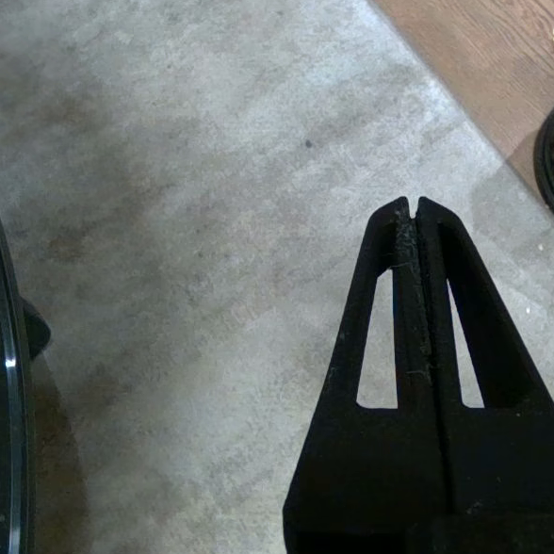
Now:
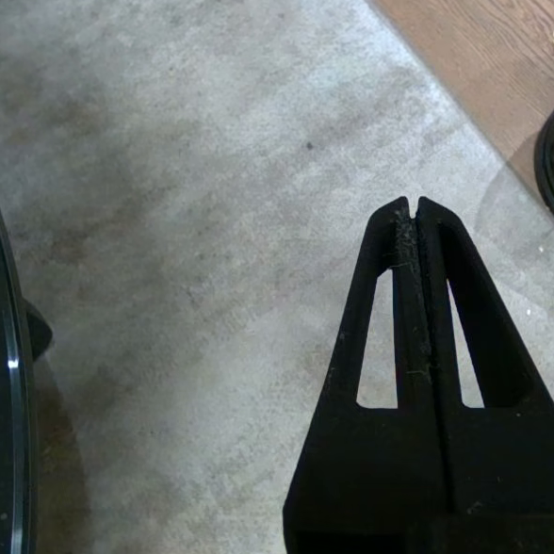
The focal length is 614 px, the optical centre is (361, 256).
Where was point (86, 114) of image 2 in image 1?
[83, 112]
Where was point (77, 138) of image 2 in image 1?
[75, 135]
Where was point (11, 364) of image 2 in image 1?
[9, 363]
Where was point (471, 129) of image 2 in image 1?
[470, 127]
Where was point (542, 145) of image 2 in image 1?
[541, 143]
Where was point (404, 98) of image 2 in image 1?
[403, 96]
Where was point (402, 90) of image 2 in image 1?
[401, 88]
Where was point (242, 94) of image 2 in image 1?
[241, 92]
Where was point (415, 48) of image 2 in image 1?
[414, 46]
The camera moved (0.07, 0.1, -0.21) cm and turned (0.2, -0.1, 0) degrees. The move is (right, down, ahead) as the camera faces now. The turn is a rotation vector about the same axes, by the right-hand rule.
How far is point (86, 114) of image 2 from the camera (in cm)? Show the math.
In image 1: (83, 112)
Lens distortion: small
Corrected for the turn = (83, 112) rotated by (-0.2, 0.1, 0) degrees = (85, 114)
Shift in x = 85 - 86 = -1 px, too small to triangulate
Depth by eye ≈ 81.9 cm
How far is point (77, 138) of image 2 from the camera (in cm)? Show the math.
In image 1: (75, 135)
Lens distortion: small
Corrected for the turn = (75, 135) rotated by (-0.2, 0.1, 0) degrees = (76, 137)
Shift in x = 76 - 77 = -1 px, too small to triangulate
Depth by eye ≈ 80.9 cm
